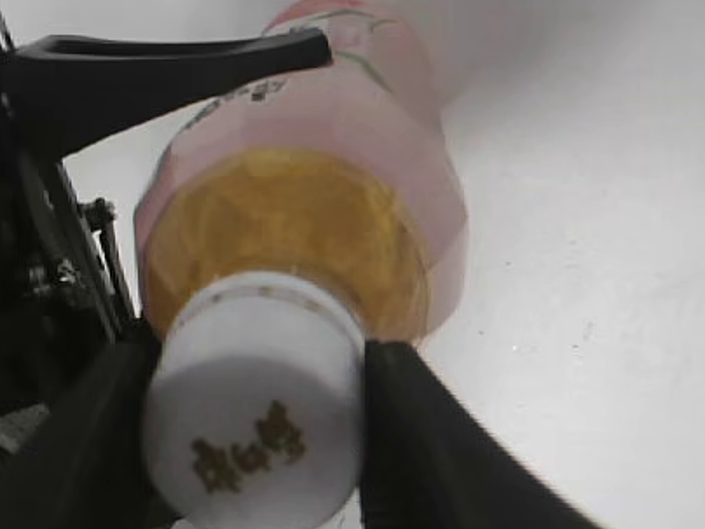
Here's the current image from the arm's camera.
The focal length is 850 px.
- How much space is there between your fingertips and the cap in cm? Leave out the unit.
= 1.2
